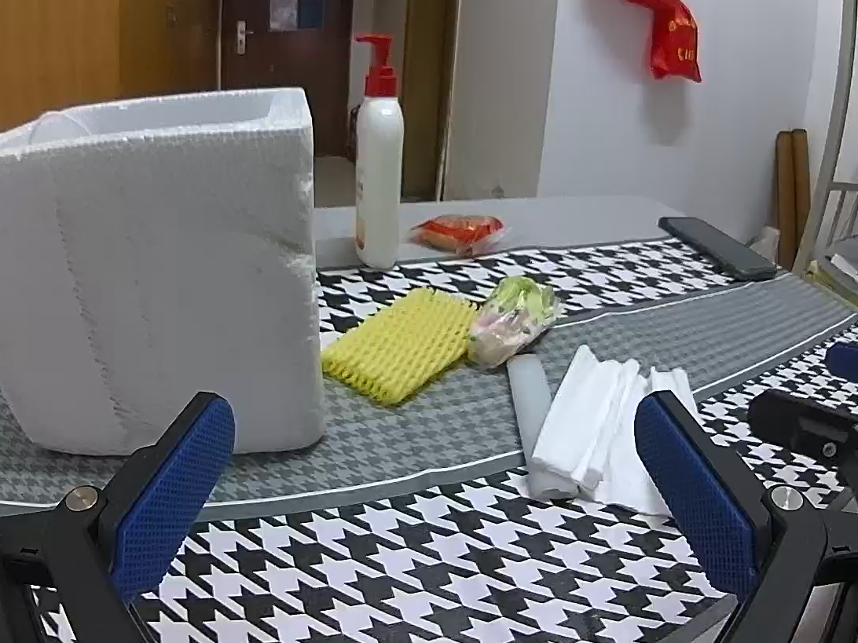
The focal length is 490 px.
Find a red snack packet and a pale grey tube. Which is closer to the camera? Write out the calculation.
Red snack packet: at (457, 232), depth ≈ 46.1 cm
Pale grey tube: at (532, 414), depth ≈ 25.5 cm
Compare the depths: 25.5 < 46.1
Closer: pale grey tube
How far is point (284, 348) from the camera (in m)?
0.20
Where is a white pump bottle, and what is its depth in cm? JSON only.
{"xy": [379, 187], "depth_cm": 39.3}
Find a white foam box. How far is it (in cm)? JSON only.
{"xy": [139, 273], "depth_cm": 16.6}
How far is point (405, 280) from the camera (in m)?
0.41
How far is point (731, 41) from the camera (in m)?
1.52
